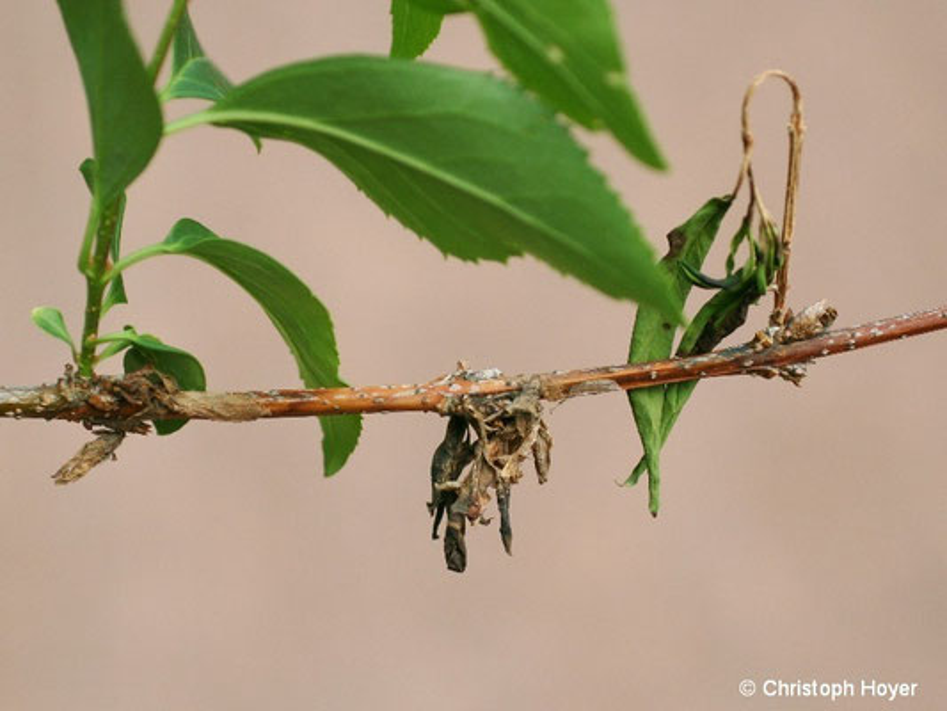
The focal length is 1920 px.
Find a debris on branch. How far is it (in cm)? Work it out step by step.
Pixel: (485, 459)
Opposite edges: (448, 567), (530, 379)
Size in pixels = √((530 − 448)² + (567 − 379)²) = 205 px
Actual size ≈ 3.1 cm
Depth = focal length × actual size / size in pixels = 1920 × 3.1 / 205 = 29.0 cm
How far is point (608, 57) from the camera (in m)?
0.222
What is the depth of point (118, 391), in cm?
28.8
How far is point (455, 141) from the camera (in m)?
0.244
